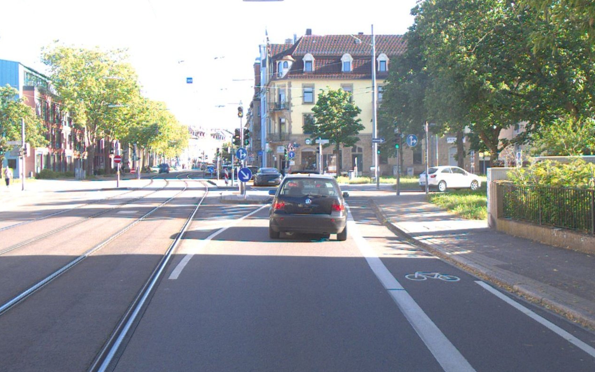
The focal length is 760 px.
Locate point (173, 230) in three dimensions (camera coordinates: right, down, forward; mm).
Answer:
(-3014, 1022, 18516)

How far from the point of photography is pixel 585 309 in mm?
8280

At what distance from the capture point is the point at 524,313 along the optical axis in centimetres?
828

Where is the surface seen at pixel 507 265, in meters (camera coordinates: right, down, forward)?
(3.27, 1.17, 11.90)

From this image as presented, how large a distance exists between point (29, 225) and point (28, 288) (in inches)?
439

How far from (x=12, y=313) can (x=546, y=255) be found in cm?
866

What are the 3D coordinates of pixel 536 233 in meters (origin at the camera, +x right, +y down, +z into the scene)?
(4.84, 0.92, 15.43)

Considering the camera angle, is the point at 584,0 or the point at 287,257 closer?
the point at 584,0

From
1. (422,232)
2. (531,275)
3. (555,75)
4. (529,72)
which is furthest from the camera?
(529,72)

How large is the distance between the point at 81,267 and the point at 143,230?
20.5ft

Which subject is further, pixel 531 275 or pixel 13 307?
pixel 531 275

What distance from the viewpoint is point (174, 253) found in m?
14.2

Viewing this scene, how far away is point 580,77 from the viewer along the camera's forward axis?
74.8ft

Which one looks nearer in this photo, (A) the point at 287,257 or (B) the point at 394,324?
(B) the point at 394,324

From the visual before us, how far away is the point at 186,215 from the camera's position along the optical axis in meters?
24.0

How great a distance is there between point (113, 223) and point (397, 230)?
777 centimetres

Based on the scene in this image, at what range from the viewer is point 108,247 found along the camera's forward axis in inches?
582

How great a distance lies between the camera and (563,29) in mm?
8065

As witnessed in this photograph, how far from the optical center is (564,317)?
8137 millimetres

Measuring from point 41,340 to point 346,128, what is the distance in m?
70.7

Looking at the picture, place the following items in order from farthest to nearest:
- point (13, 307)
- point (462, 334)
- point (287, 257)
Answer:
point (287, 257), point (13, 307), point (462, 334)

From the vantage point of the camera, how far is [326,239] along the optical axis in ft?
54.9

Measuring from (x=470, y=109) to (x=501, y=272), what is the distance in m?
16.0
